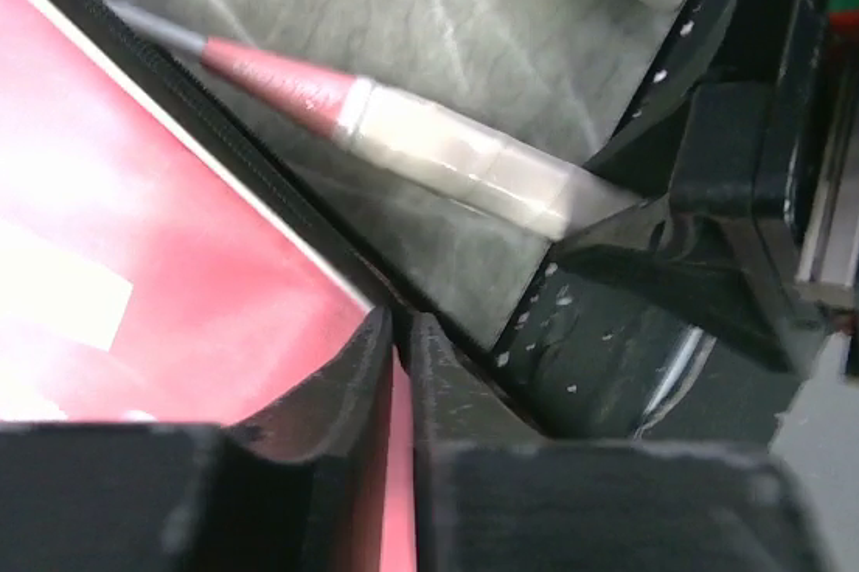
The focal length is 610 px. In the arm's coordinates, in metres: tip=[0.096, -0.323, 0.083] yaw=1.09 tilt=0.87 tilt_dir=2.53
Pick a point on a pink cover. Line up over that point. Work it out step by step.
Pink cover: pixel (115, 286)
Where the gripper would land: (382, 297)
Error right in the picture: about -0.084 m
Error up in the picture: about 0.005 m
Picture right, in the arm's axes = (cos(yaw), sin(yaw)) = (cos(1.09), sin(1.09)) = (0.462, 0.887)
Picture up, in the arm's axes = (-sin(yaw), cos(yaw)) = (-0.887, 0.462)
Move = error right * picture right + error up * picture up = -0.084 * (0.462, 0.887) + 0.005 * (-0.887, 0.462) = (-0.043, -0.072) m
New position = tip + move = (0.096, -0.323) + (-0.043, -0.072) = (0.053, -0.395) m
Length of the move = sqrt((-0.043)^2 + (-0.072)^2) = 0.084 m
Lined up to begin with (within 0.02 m)? 0.084 >= 0.02, so no
